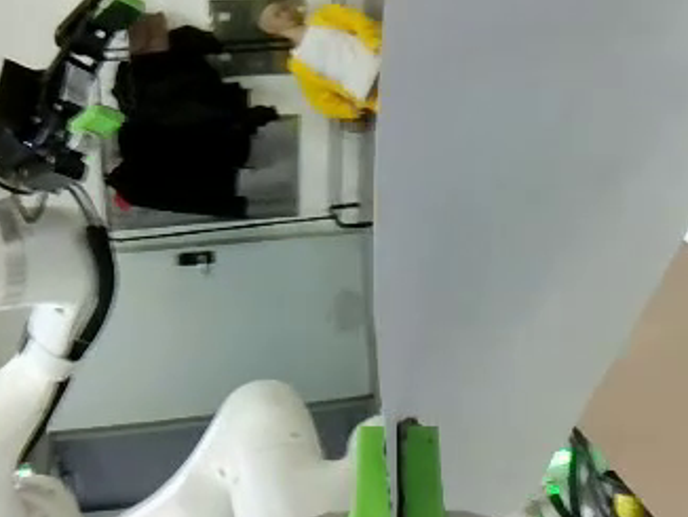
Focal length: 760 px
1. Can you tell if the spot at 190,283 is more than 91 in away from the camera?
yes
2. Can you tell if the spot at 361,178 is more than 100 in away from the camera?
yes
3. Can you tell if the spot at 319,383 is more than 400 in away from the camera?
no
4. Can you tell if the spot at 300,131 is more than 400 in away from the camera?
no
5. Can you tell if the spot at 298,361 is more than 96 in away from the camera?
yes
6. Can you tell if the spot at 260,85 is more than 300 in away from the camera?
no
